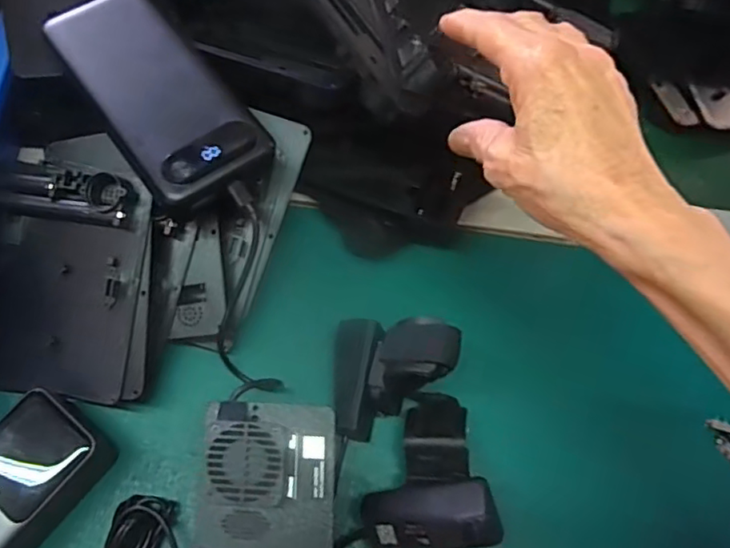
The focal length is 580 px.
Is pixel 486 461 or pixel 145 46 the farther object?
pixel 486 461

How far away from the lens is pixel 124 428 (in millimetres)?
341

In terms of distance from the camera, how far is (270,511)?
0.293 meters

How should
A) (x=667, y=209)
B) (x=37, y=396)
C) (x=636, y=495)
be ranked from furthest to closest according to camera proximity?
(x=636, y=495), (x=37, y=396), (x=667, y=209)

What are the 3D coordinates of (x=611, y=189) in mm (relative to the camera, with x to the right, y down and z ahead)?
(94, -33, 248)

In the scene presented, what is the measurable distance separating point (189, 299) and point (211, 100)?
4.66 inches

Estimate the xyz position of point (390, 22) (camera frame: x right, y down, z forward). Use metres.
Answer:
(0.013, -0.150, 0.354)

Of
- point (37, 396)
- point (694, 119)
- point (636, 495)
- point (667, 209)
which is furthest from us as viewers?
point (694, 119)

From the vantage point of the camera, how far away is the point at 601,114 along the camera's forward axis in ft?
0.850

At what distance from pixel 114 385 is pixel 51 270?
0.079m

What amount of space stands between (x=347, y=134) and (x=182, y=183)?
0.446 feet

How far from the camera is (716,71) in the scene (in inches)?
19.06

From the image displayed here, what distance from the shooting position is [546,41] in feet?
0.864

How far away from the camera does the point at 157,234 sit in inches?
12.90

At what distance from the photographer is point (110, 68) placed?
1.073 ft

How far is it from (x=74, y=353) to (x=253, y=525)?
14.1 cm

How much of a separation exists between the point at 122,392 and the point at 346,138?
0.217 meters

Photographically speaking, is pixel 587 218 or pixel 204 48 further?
pixel 204 48

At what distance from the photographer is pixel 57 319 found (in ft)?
1.056

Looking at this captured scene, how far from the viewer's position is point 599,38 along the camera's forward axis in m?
0.464

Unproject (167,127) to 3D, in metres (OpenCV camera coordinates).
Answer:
(-0.112, -0.082, 0.315)

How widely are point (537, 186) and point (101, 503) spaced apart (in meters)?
0.293

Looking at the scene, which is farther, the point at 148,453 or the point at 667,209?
the point at 148,453
